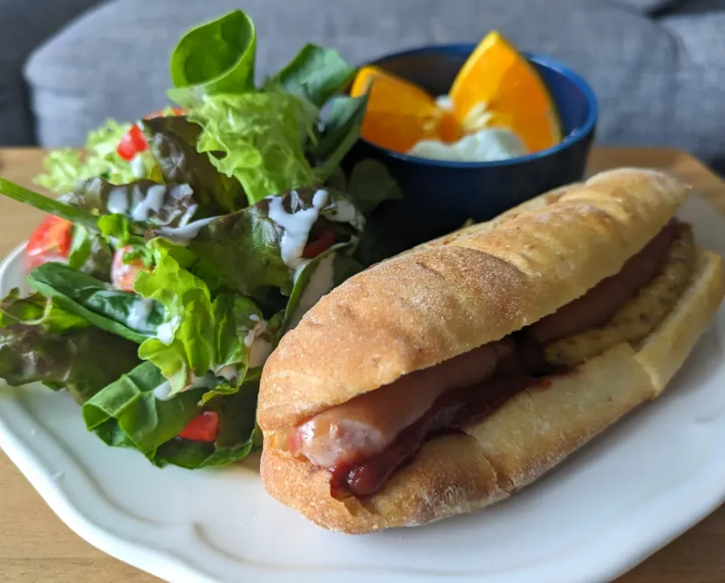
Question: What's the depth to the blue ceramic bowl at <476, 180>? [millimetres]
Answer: Approximately 428 millimetres

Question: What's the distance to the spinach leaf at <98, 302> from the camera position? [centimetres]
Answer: Approximately 40.4 centimetres

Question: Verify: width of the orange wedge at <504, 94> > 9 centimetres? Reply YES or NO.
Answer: NO

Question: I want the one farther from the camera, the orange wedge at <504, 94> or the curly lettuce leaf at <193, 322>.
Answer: The orange wedge

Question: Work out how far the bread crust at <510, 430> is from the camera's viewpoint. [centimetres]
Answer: Approximately 36.5 centimetres

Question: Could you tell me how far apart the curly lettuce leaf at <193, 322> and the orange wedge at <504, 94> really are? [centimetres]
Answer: Approximately 18.4 centimetres

